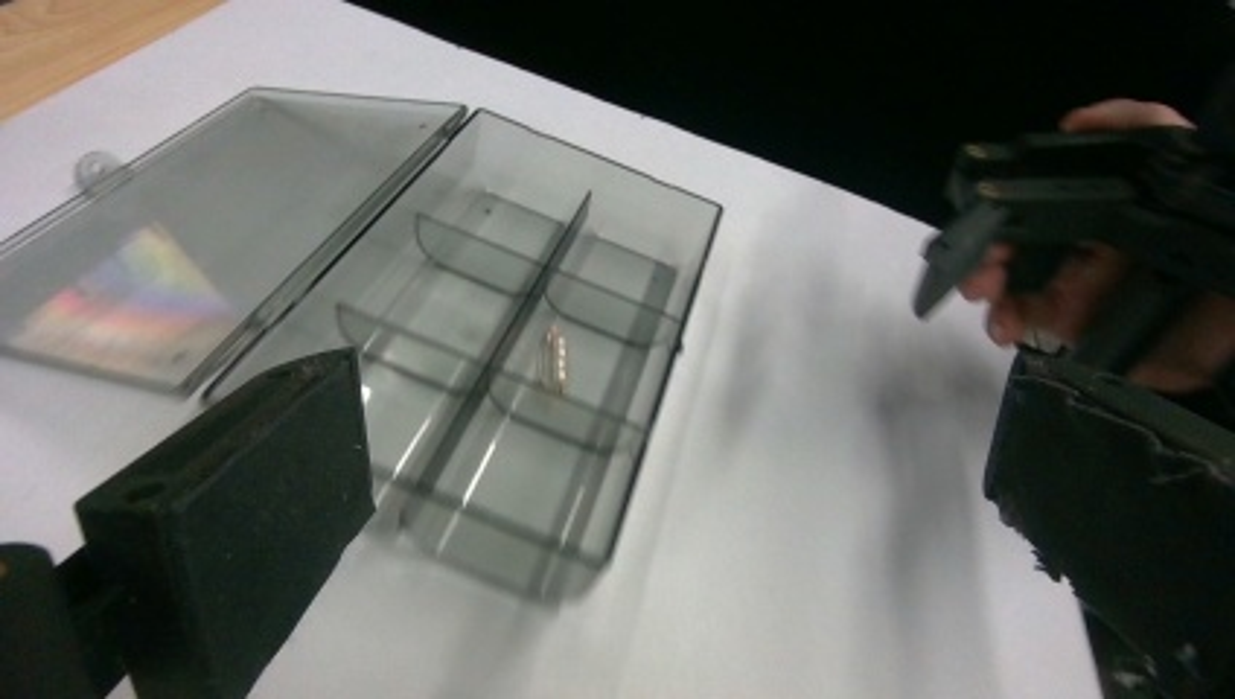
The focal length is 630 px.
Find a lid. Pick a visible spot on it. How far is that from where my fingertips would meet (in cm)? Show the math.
Where the fingertips would meet: at (671, 391), depth ≈ 11.4 cm
Lid: at (190, 231), depth ≈ 26.4 cm
Ahead = object depth - fingertip depth = 26.4 - 11.4 = 15.0 cm
Right of the fingertips ≈ -18.9 cm
Down from the fingertips ≈ -5.7 cm
Distance = √(ahead² + right² + down²) = √(15.0² + (-18.9)² + (-5.7)²) = 24.8 cm
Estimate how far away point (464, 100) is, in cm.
37.4
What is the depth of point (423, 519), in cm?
18.8
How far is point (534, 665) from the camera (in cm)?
19.6
